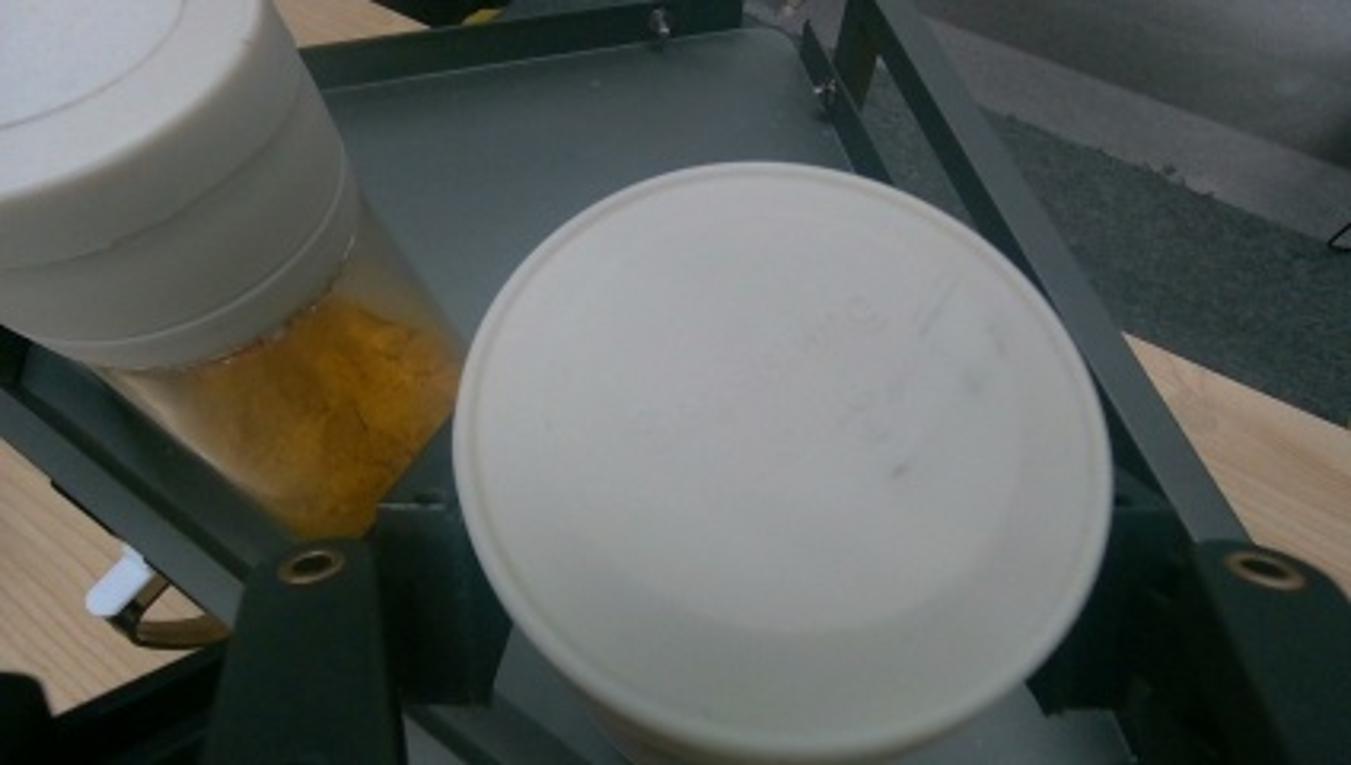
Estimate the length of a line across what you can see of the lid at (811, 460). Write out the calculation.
Actual size ≈ 6.5 cm
Opposite edges: (457, 460), (1107, 460)
Apparent size = 1107 - 457 = 650 px
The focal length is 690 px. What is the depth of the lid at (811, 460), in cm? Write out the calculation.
Distance from the camera = focal length × actual size / apparent size = 690 × 6.5 / 650 = 6.9 cm
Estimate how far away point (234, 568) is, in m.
0.170
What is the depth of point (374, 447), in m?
0.135
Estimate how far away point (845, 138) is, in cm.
24.8
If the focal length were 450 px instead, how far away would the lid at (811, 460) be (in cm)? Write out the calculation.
Distance from the camera = focal length × actual size / apparent size = 450 × 6.5 / 650 = 4.5 cm
